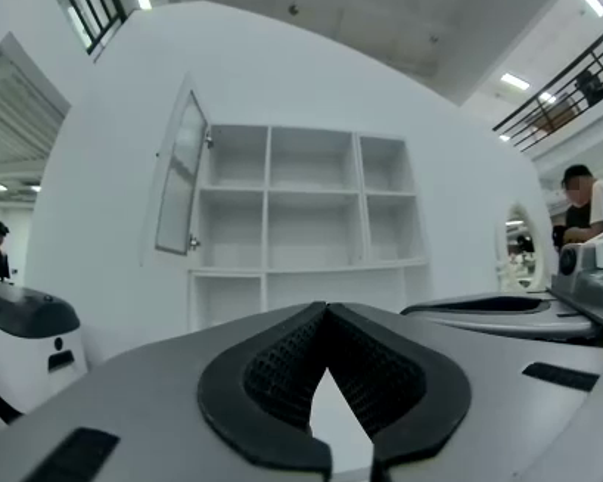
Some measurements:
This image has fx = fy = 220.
Estimate the camera's range to the surface at x=425, y=18.
A: 3.87 m
B: 5.92 m
C: 2.53 m
D: 1.66 m
C
Has the surface at x=229, y=139 got more than 0.6 m of space between it and the camera?
A: No
B: Yes
B
Quick check: how far is the surface at x=425, y=15 from the surface at x=229, y=139?
A: 4.85 m
B: 8.72 m
A
how much further is the surface at x=425, y=15 than the surface at x=195, y=108 from the cam
A: 6.21 m
B: 1.80 m
C: 3.34 m
B
So how far away from us is the surface at x=345, y=143 in this picture?
A: 0.50 m
B: 1.01 m
C: 0.25 m
B
How far does the surface at x=120, y=146 lie from the point of view of this shot?
A: 1.95 m
B: 0.55 m
C: 1.04 m
C
Estimate the distance that separates the surface at x=425, y=18 and the surface at x=425, y=61.
A: 1.03 m
B: 1.60 m
A
